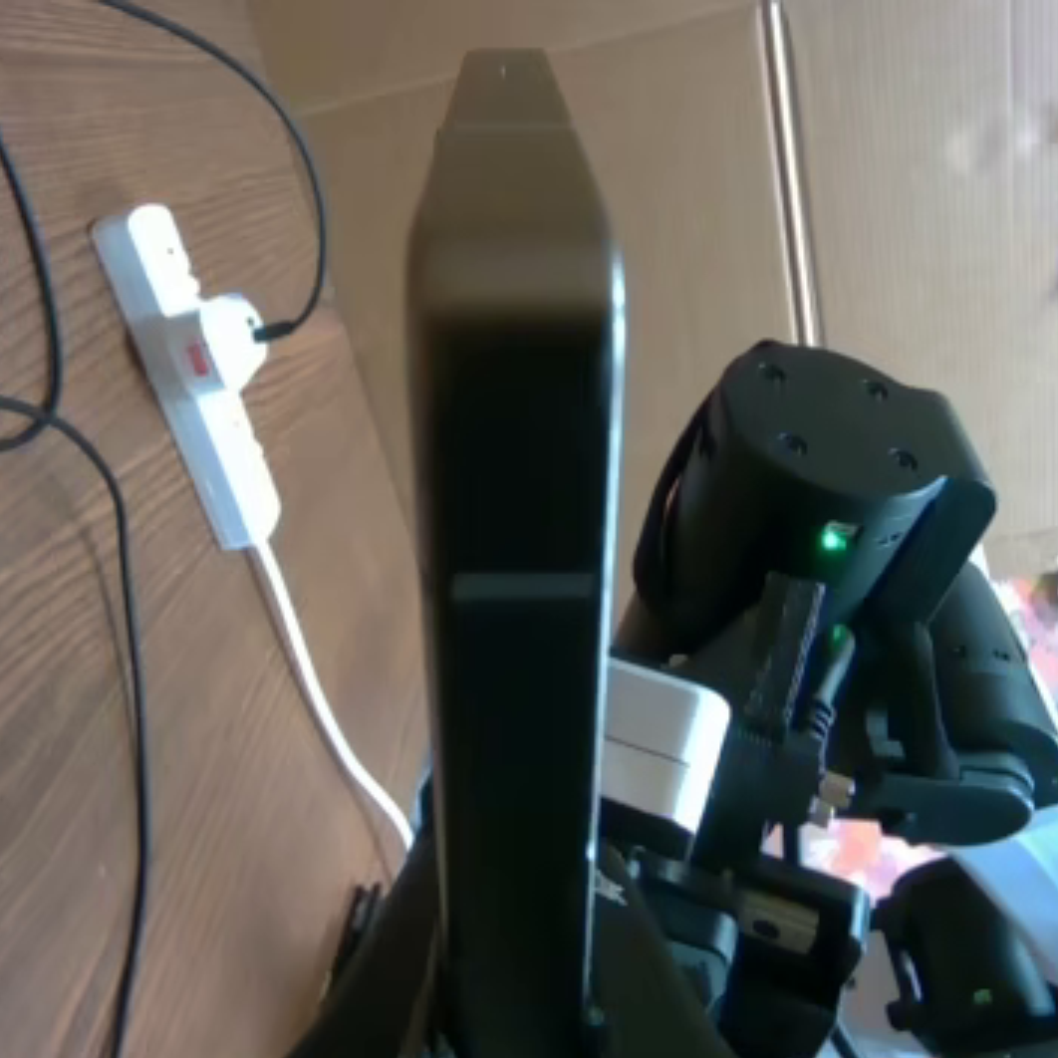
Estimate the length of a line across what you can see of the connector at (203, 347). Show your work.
Real size ≈ 20.2 cm
Opposite edges: (145, 206), (274, 521)
Size in the image = sqrt((274 - 145)^2 + (521 - 206)^2) = 340 px
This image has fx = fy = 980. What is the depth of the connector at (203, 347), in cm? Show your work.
Depth = focal length * real size / size in the image = 980 * 20.2 / 340 = 58.2 cm
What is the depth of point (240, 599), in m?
0.626
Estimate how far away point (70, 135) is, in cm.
52.3
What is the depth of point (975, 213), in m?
0.881
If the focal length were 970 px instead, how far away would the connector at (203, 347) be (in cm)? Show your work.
Depth = focal length * real size / size in the image = 970 * 20.2 / 340 = 57.6 cm
